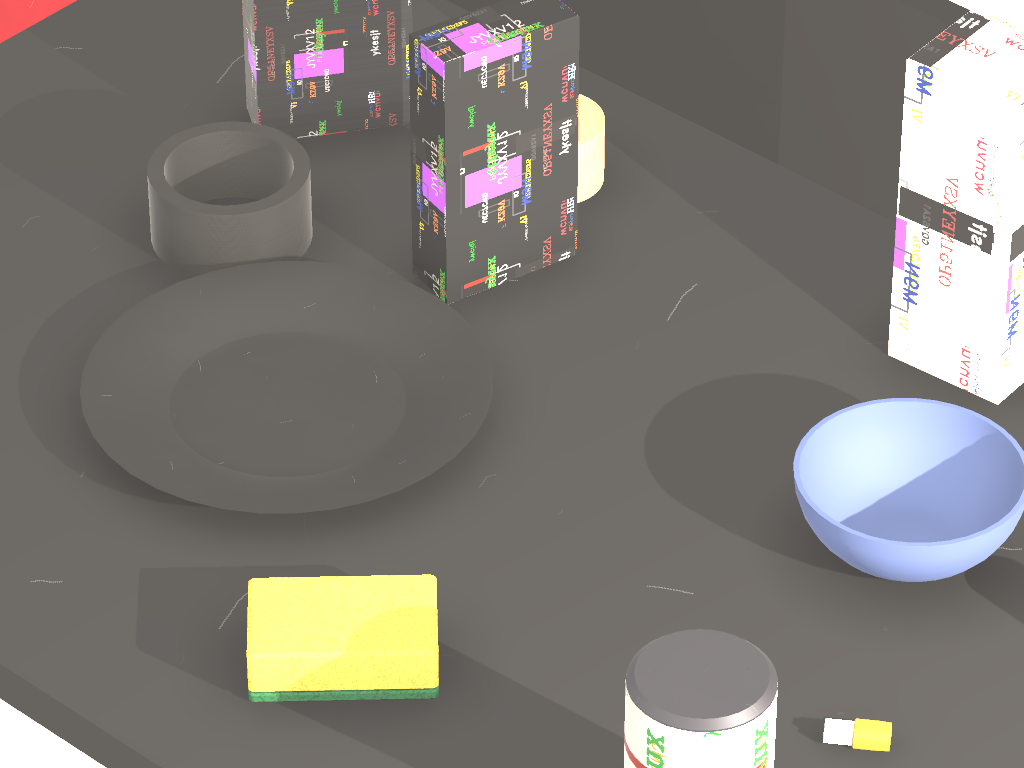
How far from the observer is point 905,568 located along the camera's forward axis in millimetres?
2403

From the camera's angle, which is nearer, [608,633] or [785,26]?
[608,633]

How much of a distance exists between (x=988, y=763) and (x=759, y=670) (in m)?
0.173

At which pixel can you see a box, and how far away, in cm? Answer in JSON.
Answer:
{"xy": [963, 209], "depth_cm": 250.7}

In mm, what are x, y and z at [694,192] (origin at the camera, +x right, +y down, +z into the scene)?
(109, -114, 2730)

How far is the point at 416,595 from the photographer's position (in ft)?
7.828

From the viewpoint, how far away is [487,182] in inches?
102.60

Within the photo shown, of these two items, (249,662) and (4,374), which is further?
(4,374)

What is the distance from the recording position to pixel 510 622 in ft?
7.935

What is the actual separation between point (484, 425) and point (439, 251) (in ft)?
0.412

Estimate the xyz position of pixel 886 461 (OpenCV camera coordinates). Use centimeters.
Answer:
(20.5, 4.2, 249.6)

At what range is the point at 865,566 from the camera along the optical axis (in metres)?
2.415

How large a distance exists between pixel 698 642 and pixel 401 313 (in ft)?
1.437

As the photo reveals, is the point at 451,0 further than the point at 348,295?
Yes

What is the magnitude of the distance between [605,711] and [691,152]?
510mm

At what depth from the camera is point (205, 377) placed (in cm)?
258.0

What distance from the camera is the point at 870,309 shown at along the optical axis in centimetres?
263.8

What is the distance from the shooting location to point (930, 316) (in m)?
2.565
